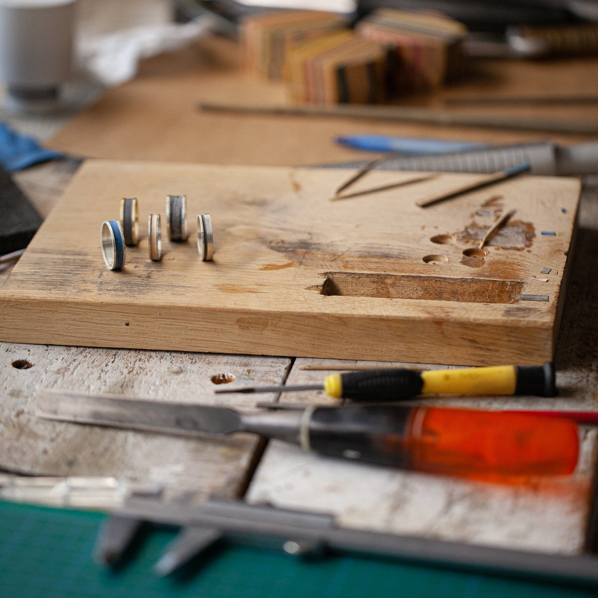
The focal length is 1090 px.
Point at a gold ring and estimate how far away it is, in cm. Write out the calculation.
Pixel: (154, 237)
Endpoints: (153, 214), (156, 260)
Size in pixels = sqrt((156 - 153)**2 + (260 - 214)**2) = 46 px
True size ~ 1.9 cm
Distance from the camera = focal length * true size / size in pixels = 1090 * 1.9 / 46 = 45.0 cm
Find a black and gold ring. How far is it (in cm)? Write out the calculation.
Pixel: (130, 221)
Endpoints: (128, 197), (131, 246)
Size in pixels = sqrt((131 - 128)**2 + (246 - 197)**2) = 49 px
True size ~ 2.1 cm
Distance from the camera = focal length * true size / size in pixels = 1090 * 2.1 / 49 = 46.7 cm
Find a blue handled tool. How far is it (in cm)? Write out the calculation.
Pixel: (406, 144)
Endpoints: (336, 140), (489, 146)
Size in pixels = sqrt((489 - 336)**2 + (146 - 140)**2) = 153 px
True size ~ 9.1 cm
Distance from the camera = focal length * true size / size in pixels = 1090 * 9.1 / 153 = 64.8 cm
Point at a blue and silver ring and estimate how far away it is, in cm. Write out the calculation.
Pixel: (112, 244)
Endpoints: (110, 220), (115, 269)
Size in pixels = sqrt((115 - 110)**2 + (269 - 220)**2) = 49 px
True size ~ 2.0 cm
Distance from the camera = focal length * true size / size in pixels = 1090 * 2.0 / 49 = 44.5 cm
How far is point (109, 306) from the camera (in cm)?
43.9
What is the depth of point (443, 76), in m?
0.78
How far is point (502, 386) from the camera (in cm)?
40.8
